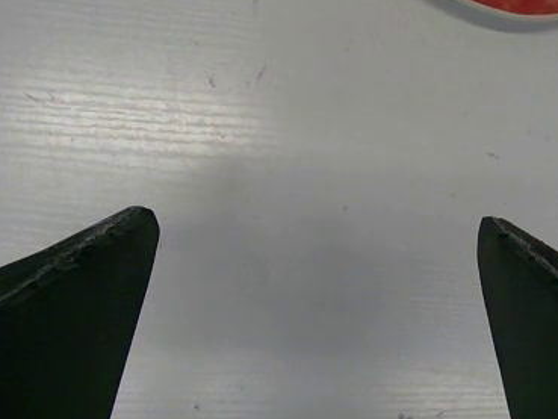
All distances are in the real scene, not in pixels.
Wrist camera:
distance from pixel (96, 150) to pixel (416, 96) is roughly 17.5 centimetres
In camera coordinates, pixel (377, 397) has a depth of 33.9 centimetres.
The distance of pixel (37, 120) from pixel (554, 197) is about 29.1 centimetres.
A straight line from pixel (427, 218) to pixel (377, 397) would be 10.4 centimetres long.
Along the camera's viewing axis, pixel (17, 215) is 31.2 centimetres out.
From the viewpoint of this photo, pixel (416, 96) is 32.9 centimetres away.
From the lens, pixel (554, 197) is about 34.2 centimetres away.
The estimated depth of pixel (427, 218) from the camera is 33.5 centimetres.
